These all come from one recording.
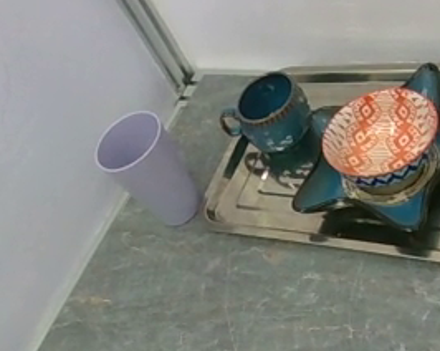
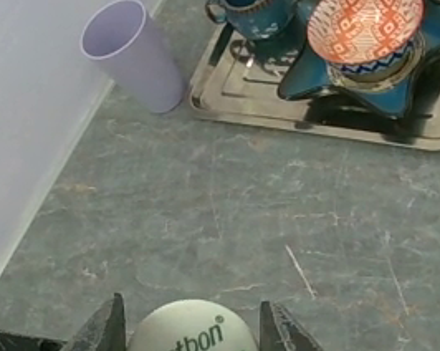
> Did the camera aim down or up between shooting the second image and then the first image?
up
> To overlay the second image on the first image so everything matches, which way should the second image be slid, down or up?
down
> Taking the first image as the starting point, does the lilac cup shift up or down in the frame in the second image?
up
